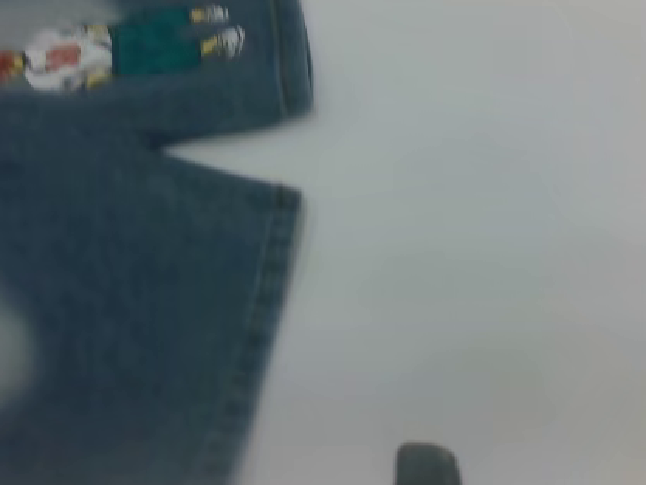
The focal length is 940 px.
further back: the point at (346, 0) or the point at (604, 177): The point at (346, 0)
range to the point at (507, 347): 18.9 inches
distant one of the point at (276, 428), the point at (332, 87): The point at (332, 87)
